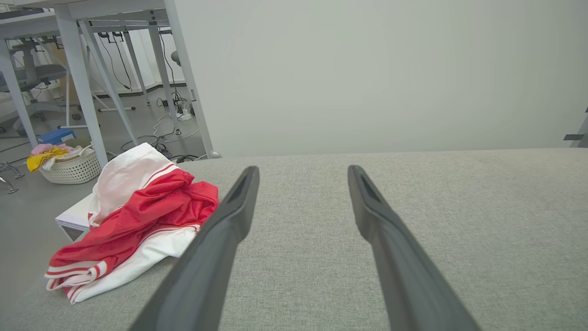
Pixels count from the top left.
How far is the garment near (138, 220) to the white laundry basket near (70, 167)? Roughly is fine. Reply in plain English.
It's about 117 centimetres.
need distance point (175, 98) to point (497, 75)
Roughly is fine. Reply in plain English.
Approximately 250 centimetres.
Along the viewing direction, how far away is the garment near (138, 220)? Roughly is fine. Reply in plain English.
That's 25 centimetres.
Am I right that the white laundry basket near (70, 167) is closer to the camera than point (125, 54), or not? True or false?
True.
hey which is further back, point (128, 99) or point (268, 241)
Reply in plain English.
The more distant is point (128, 99).
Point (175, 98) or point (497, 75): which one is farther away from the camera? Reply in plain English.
Point (175, 98) lies farther out.
